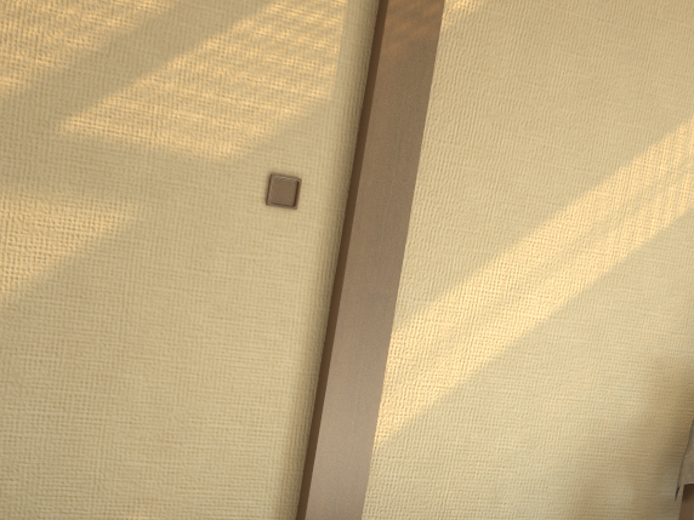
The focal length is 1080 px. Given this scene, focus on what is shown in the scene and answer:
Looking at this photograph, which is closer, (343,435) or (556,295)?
(343,435)

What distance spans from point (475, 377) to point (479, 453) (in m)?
0.27

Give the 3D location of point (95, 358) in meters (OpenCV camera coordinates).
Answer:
(-0.73, 0.28, 3.19)

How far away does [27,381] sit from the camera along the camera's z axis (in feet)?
10.3

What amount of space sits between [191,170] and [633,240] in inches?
63.1

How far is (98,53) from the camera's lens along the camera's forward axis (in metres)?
3.12

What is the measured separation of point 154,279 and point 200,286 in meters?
0.14

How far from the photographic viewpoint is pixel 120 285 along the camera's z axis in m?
3.20

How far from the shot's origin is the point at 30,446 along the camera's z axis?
3.15 metres

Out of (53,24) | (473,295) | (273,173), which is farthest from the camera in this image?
(473,295)

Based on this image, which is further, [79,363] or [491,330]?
[491,330]

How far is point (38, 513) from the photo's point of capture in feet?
10.4

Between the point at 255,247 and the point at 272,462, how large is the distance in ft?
2.22

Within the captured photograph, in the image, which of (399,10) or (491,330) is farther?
(491,330)

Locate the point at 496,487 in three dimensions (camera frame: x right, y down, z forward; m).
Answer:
(0.52, 0.78, 3.69)

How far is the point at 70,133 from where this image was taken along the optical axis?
10.2 ft

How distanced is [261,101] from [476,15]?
79cm

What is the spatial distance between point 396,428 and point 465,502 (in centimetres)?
38

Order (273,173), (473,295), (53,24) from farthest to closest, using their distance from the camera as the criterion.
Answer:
(473,295) → (273,173) → (53,24)

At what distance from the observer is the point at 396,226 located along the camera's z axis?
339cm

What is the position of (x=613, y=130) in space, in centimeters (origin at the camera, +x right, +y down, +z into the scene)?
(94, -46, 372)

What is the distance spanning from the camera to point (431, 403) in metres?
3.57

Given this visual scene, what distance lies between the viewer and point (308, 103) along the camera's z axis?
11.0ft
